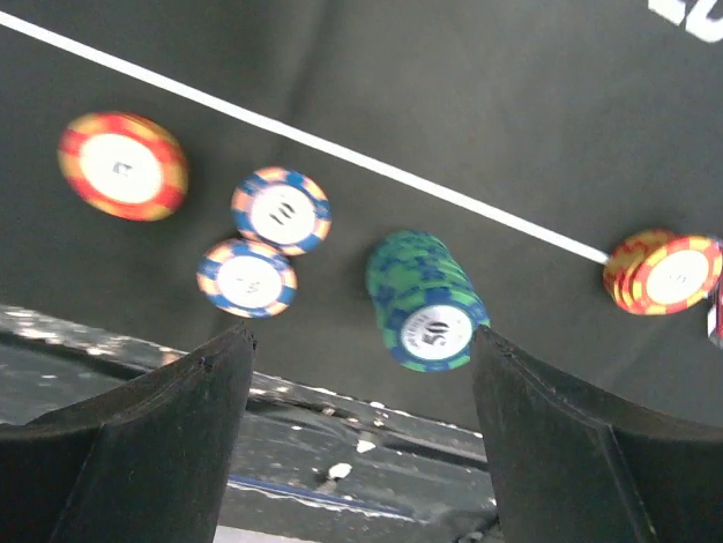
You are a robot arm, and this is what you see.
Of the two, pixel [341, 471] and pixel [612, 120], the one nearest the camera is pixel [612, 120].
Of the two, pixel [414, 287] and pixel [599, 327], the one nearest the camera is pixel [414, 287].
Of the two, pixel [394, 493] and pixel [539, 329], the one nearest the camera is pixel [539, 329].
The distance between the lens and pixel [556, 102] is 181 mm.
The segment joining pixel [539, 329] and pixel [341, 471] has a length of 166 mm.
